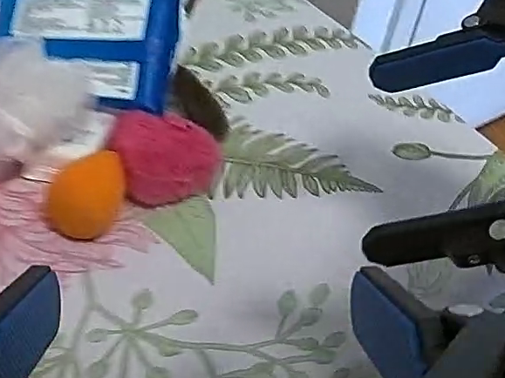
Q1. how wide would u say the orange ball located at 86,192 is
(a) 4.2 cm (b) 8.7 cm
A1. a

